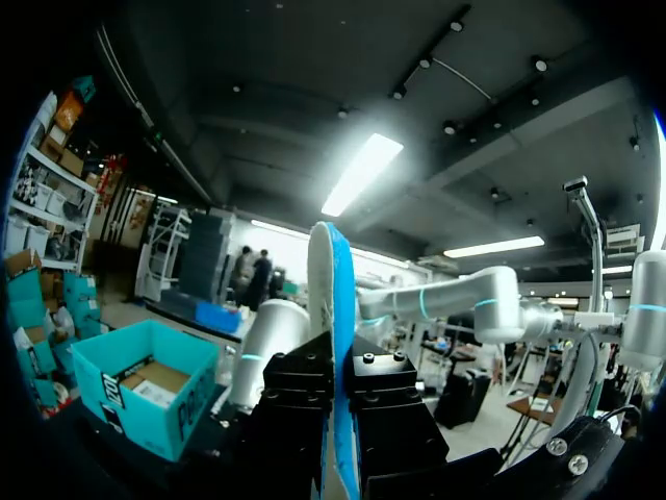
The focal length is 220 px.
Operator: The point at [300, 207]: more than 7 feet from the lens or not?
Robot: yes
Operator: Figure out whether the point at [207, 283] or the point at [214, 175] is nearer the camera.
Robot: the point at [207, 283]
Operator: I want to know how far the point at [312, 98] is from the camera.
Robot: 6.0 feet
Operator: Estimate depth: the point at [513, 256].
Robot: 12.3 feet
Operator: Range to the point at [383, 207]?
Robot: 11.3 feet
Operator: Does the point at [414, 189] sit beyond the 22 feet mark from the camera?
Robot: no
Operator: I want to know how far the point at [513, 256] is from the point at [207, 283].
Robot: 17.7 feet
